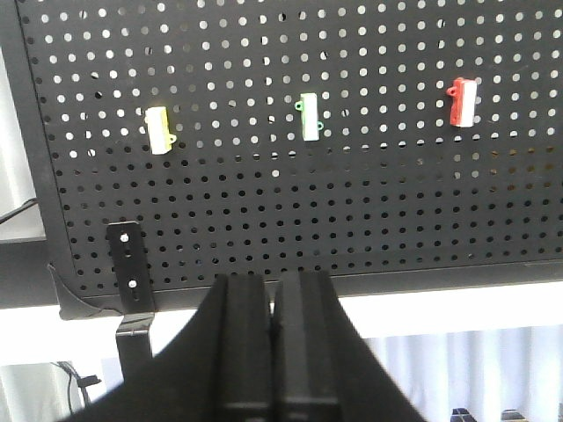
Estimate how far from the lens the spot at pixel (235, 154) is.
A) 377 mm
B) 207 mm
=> A)
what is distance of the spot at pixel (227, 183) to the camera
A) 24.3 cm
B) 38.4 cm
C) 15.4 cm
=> B)
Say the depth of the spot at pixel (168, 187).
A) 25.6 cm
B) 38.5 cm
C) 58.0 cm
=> B)
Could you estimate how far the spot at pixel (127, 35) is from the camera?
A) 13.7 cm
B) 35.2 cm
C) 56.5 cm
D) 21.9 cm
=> B)
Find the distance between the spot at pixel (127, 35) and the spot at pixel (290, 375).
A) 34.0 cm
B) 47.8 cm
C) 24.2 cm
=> A)
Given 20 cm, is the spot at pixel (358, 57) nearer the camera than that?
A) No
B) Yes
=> A)
